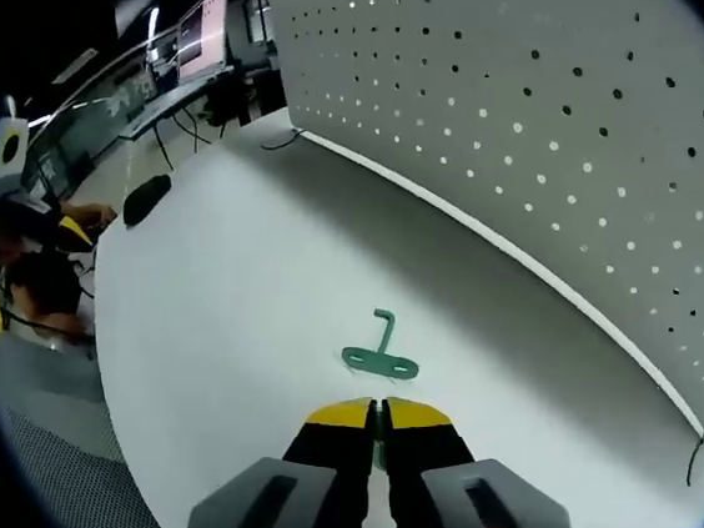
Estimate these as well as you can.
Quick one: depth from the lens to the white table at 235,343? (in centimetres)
~17.3 centimetres
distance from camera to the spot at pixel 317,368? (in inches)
~6.2 inches
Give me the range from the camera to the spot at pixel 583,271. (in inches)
~5.3 inches
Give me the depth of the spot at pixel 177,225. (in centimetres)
~27.2 centimetres
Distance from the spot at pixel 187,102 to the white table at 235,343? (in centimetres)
~51.7 centimetres
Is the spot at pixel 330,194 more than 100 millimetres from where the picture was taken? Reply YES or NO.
YES
